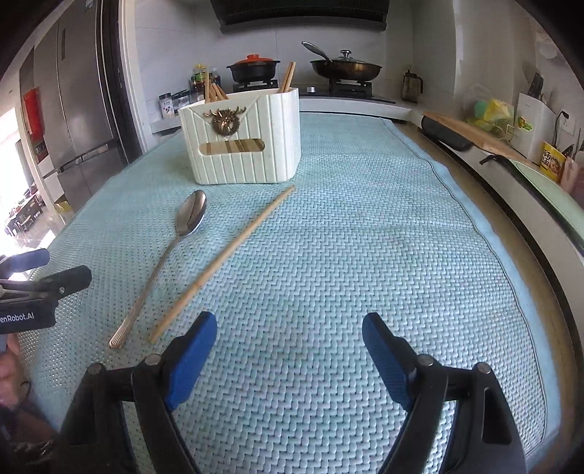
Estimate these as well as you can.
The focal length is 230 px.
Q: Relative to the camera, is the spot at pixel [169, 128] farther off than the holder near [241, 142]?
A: Yes.
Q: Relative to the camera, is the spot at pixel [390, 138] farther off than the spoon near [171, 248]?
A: Yes.
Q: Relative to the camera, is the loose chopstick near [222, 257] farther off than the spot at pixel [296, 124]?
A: No.
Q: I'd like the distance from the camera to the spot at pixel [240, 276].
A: Roughly 19.1 cm.
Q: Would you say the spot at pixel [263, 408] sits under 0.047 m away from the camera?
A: No.
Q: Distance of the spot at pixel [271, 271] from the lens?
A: Roughly 19.4 cm.
